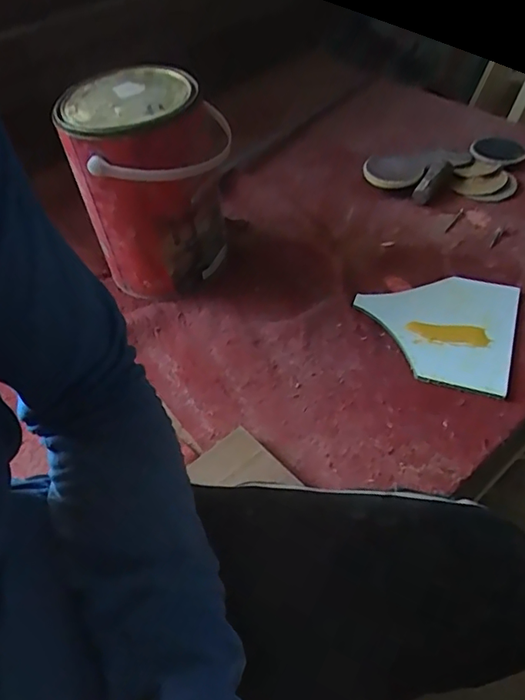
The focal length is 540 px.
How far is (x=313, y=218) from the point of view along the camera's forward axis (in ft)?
2.636

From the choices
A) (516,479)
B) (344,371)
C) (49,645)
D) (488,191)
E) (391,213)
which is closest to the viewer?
(49,645)

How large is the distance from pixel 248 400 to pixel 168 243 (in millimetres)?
226

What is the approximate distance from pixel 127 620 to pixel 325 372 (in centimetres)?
41.2

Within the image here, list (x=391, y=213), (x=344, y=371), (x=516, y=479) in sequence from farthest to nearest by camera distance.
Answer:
(x=516, y=479), (x=391, y=213), (x=344, y=371)

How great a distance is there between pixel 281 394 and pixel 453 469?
0.206m

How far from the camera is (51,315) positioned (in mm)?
300

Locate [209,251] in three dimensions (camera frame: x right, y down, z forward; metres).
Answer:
(-0.071, -0.133, 0.729)

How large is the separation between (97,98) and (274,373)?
0.386 metres

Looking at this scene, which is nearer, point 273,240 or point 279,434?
point 279,434

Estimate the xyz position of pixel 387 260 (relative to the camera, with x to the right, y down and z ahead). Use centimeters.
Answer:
(18.5, -13.3, 80.3)

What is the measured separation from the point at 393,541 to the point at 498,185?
0.775m

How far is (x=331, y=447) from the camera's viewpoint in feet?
1.925

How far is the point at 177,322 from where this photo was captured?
72.3cm

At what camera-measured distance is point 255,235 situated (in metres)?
0.831

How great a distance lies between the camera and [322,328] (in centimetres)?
70.2

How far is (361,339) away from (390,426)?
12.6 centimetres

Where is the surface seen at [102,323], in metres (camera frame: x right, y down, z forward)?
(-0.101, -0.017, 0.345)

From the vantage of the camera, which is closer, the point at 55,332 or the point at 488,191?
the point at 55,332

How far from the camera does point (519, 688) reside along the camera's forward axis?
3.407 feet

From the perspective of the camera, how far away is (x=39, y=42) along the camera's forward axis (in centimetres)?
97.1

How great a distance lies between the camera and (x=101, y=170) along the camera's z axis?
0.592 m

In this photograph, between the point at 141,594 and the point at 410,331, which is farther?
the point at 410,331
